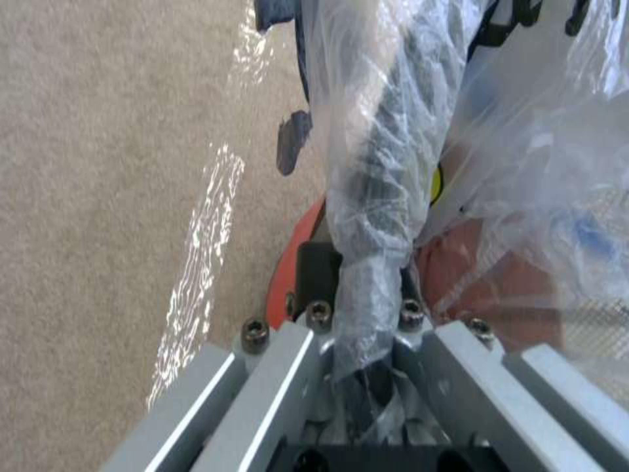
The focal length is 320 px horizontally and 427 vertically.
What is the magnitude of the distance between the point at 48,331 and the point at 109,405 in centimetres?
7.7

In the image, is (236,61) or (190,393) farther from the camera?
(236,61)

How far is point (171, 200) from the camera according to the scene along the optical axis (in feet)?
1.129

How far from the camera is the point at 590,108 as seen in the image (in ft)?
0.484

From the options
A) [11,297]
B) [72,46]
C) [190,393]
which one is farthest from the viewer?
[72,46]

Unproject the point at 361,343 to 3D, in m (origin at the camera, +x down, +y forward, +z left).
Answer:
(0.024, 0.093, -0.014)

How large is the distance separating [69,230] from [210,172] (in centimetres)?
14.3

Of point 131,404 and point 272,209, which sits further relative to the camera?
point 272,209

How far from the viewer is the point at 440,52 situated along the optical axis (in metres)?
0.096

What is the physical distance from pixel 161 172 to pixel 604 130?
0.361 metres

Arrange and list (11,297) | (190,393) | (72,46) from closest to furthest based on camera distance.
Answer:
(190,393), (11,297), (72,46)

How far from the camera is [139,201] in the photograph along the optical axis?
0.335 meters

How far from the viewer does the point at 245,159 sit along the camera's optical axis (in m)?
0.372

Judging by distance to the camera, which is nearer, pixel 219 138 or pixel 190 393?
pixel 190 393

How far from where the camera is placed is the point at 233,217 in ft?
1.176

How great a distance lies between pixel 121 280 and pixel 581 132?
37.0cm

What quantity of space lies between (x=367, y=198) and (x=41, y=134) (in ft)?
1.225

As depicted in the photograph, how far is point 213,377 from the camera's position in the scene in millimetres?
77

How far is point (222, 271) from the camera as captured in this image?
0.346 metres

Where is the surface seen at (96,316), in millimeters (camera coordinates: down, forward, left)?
(59, 308, 212)

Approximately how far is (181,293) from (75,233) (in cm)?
11.2

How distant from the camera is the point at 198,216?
1.144 feet

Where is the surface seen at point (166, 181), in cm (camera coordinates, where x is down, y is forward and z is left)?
(-4.3, 34.6, 16.0)
